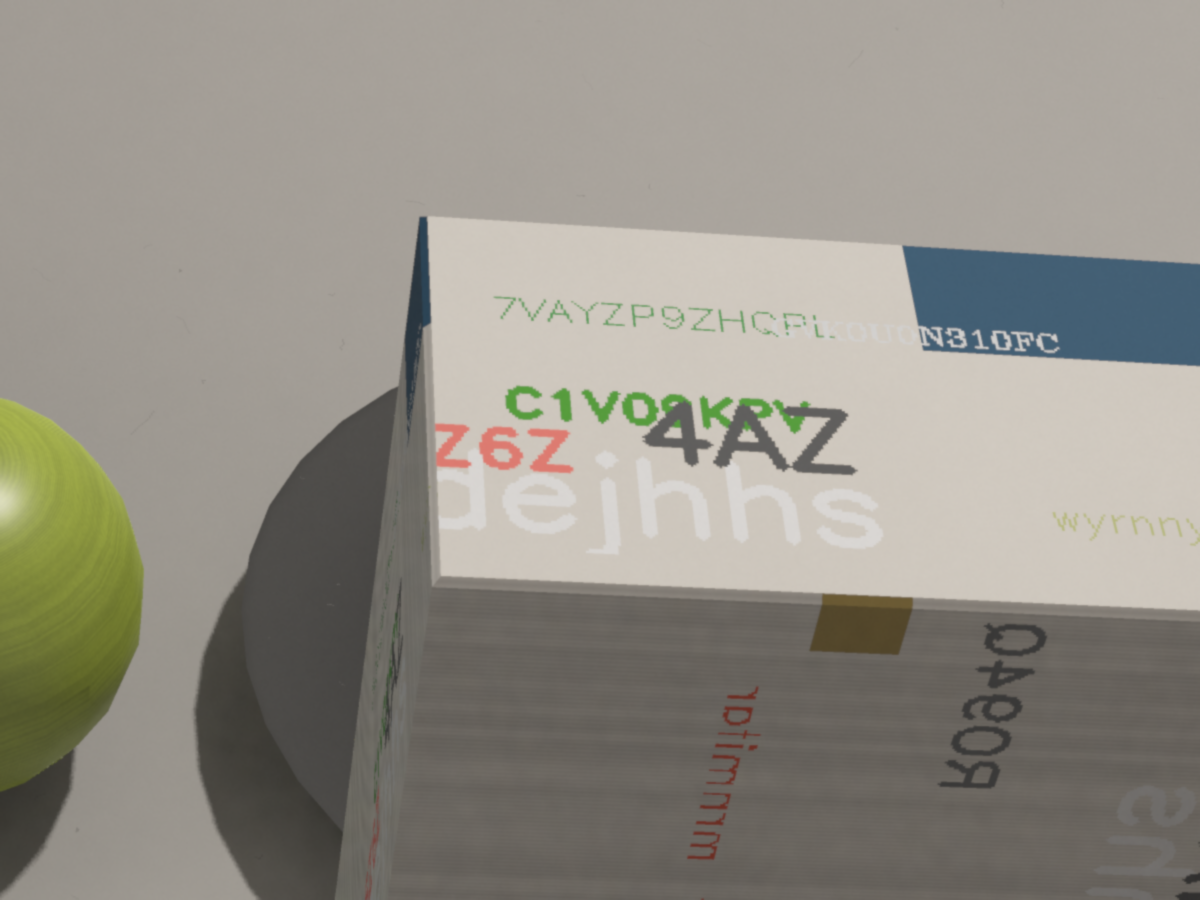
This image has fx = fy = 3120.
Taking depth into account, what's the distance between the spot at pixel column 349, row 295 and the spot at pixel column 95, row 614?
Answer: 6.8 in
distance from camera to the spot at pixel column 98, row 566?
Answer: 23.2 in
What's the as-the-crow-flies distance from the spot at pixel column 965, row 406 to the spot at pixel column 1181, row 865?
Answer: 2.2 in
is the spot at pixel column 484, row 241 behind the spot at pixel column 366, row 511 depth-wise
Yes or no?
Answer: No
Q: distance between the spot at pixel column 484, row 241 and the spot at pixel column 98, row 566?
Answer: 10.6 in
For this image, determine the depth of the spot at pixel column 95, row 614.
Answer: 23.2 in
